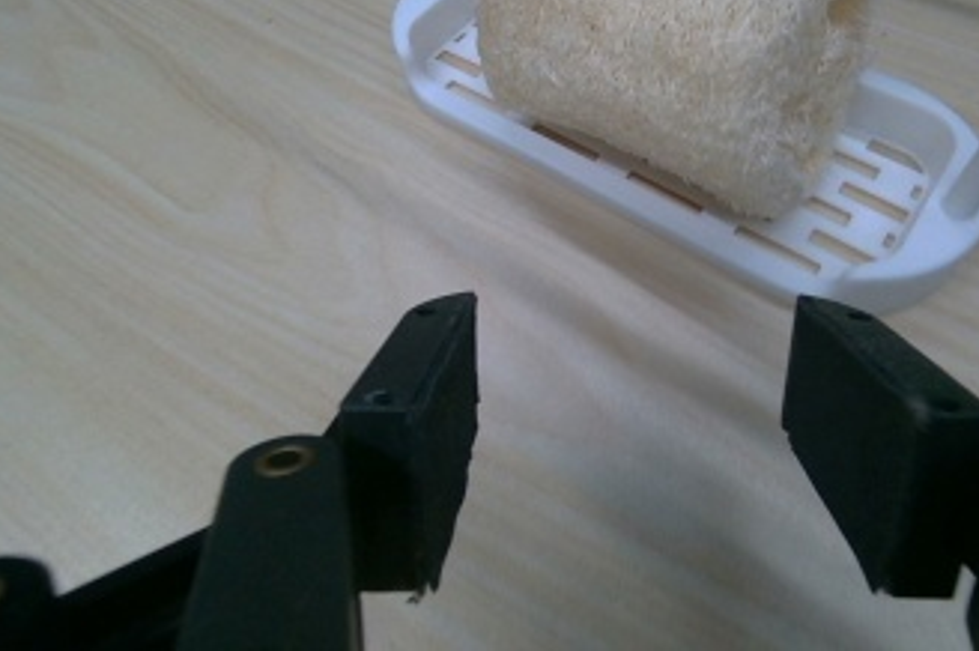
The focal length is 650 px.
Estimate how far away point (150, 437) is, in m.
0.143
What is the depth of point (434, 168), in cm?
17.8
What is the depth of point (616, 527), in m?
0.129
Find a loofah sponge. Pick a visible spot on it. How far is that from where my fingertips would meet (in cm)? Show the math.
Where the fingertips would meet: pixel (620, 330), depth ≈ 11.2 cm
Loofah sponge: pixel (673, 43), depth ≈ 12.3 cm
Ahead = object depth - fingertip depth = 12.3 - 11.2 = 1.1 cm
Right of the fingertips ≈ 1.1 cm
Down from the fingertips ≈ -5.4 cm
Total distance = √(ahead² + right² + down²) = √(1.1² + 1.1² + (-5.4)²) = 5.6 cm
